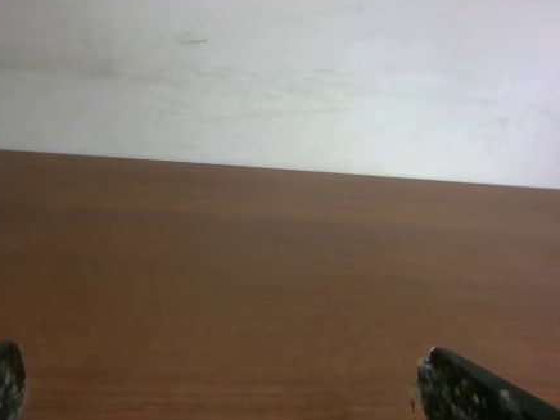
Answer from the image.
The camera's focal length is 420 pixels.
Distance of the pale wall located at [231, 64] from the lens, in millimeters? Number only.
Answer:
557
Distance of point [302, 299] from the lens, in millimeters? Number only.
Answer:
381
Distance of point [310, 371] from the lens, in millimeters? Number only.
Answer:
311
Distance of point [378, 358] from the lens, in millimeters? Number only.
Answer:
333
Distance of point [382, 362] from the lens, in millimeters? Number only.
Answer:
331
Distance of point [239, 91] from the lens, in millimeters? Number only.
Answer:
575
